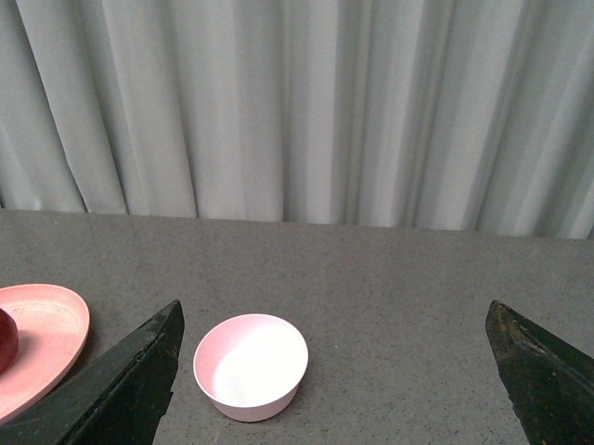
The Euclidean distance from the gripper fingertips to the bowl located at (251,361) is 14.7 in.
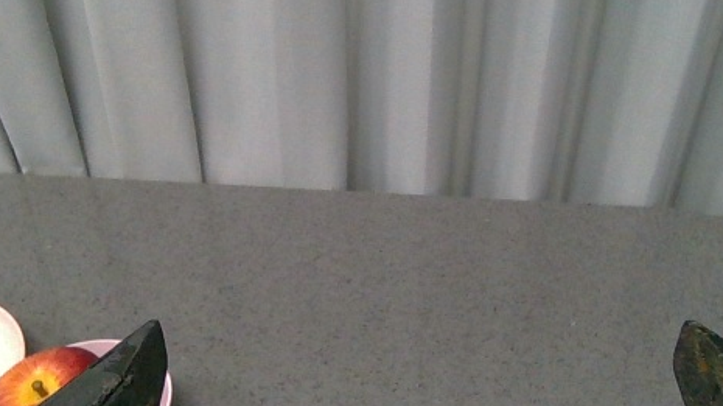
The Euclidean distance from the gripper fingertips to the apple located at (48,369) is 12.1 in.
